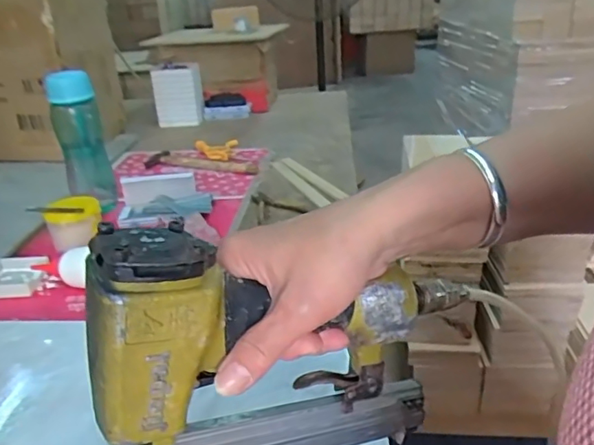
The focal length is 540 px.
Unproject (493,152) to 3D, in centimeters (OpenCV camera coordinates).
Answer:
(11.7, -4.2, 32.0)

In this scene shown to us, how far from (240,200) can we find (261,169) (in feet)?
0.473

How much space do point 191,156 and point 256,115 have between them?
1.252ft

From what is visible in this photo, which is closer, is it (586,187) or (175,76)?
(586,187)

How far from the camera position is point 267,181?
100.8cm

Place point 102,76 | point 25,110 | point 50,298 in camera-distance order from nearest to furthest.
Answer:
point 50,298 < point 25,110 < point 102,76

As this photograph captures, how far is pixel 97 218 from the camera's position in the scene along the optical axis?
2.626 ft

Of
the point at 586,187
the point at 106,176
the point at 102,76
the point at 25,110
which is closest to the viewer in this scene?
the point at 586,187

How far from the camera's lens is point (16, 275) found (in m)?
0.742

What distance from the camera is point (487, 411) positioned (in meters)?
0.786

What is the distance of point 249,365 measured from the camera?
0.280 m

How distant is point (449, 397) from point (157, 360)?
633mm

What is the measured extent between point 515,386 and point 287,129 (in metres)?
0.860

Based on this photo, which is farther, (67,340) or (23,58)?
(23,58)

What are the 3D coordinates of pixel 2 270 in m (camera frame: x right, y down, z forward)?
(-0.416, 0.067, 0.751)

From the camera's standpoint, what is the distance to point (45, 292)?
2.334ft

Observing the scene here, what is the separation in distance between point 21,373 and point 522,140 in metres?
0.492

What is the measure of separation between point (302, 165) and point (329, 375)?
76.0 centimetres

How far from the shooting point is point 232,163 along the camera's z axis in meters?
1.108

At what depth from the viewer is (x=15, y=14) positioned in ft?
3.349

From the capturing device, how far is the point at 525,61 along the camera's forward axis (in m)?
1.936

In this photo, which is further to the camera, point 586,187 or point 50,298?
point 50,298

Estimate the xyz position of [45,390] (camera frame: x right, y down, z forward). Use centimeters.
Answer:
(-23.5, 15.7, 49.7)
